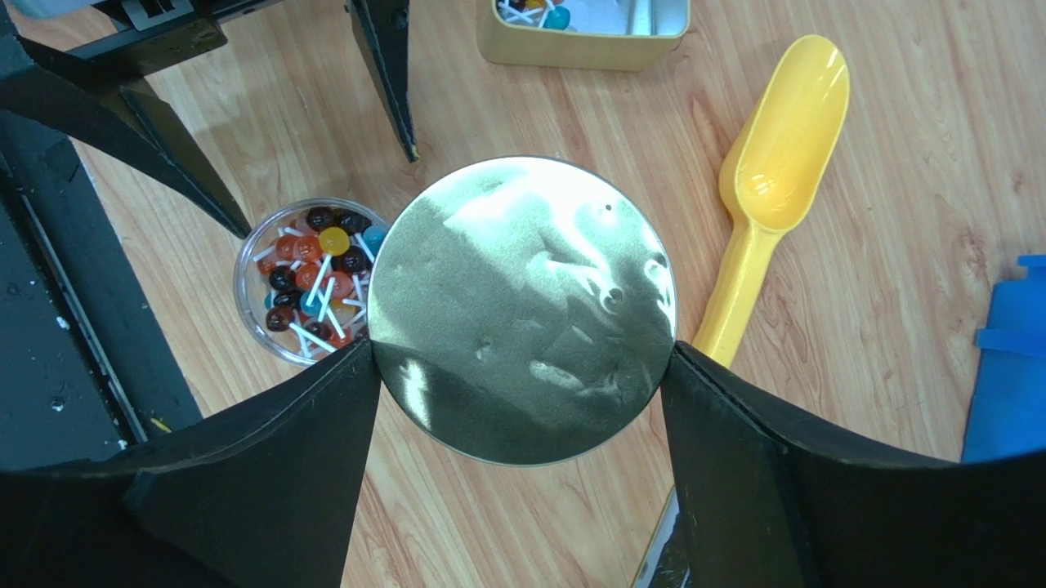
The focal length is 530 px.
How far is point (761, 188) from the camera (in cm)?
33.5
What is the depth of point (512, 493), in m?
0.338
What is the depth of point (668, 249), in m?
0.357
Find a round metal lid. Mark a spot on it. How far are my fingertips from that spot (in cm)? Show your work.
Where the fingertips would meet: at (513, 353), depth: about 14.9 cm
Round metal lid: at (521, 307), depth: about 13.3 cm
Ahead = object depth - fingertip depth = 13.3 - 14.9 = -1.6 cm
Right of the fingertips: about 0.2 cm
Down from the fingertips: about -1.3 cm
Straight-line distance = sqrt(ahead^2 + right^2 + down^2) = sqrt((-1.6)^2 + 0.2^2 + (-1.3)^2) = 2.1 cm
